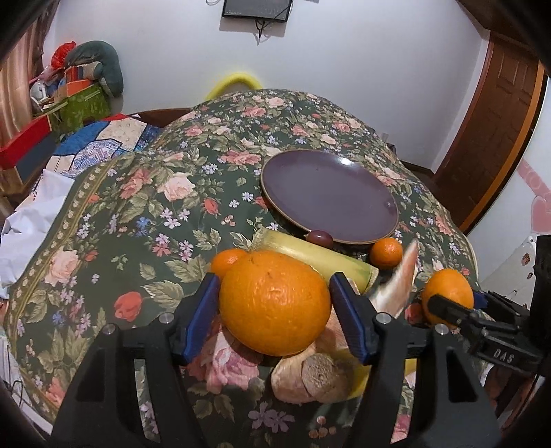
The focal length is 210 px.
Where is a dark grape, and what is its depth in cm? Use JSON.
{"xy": [319, 238], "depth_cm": 19.4}
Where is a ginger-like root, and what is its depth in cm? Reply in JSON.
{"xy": [310, 369], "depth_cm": 9.5}
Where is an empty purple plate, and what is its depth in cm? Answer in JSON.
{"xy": [329, 195], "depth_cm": 28.6}
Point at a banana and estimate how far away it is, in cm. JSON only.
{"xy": [317, 258], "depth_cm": 17.1}
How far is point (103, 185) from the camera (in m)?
0.242
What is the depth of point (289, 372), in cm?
9.7
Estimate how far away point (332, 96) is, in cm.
133.1
